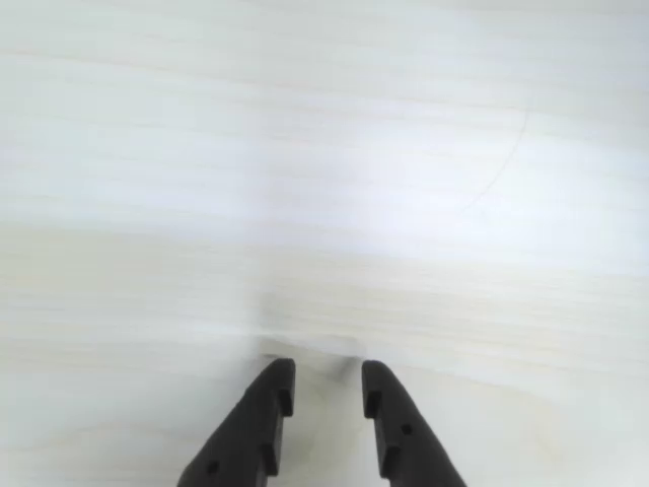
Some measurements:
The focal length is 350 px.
In three-dimensional space, how far apart are the spot at pixel (550, 381) and the spot at pixel (286, 206)? Use cm.
Answer: 11.1
Looking at this photo, what's the depth of the spot at pixel (550, 381)? Use cm.
Answer: 12.4
What depth would a depth sensor at the camera report for the spot at pixel (251, 164)? Use cm.
Answer: 12.2
In this picture, how far from the camera is the spot at pixel (411, 57)? Use cm.
Answer: 12.2
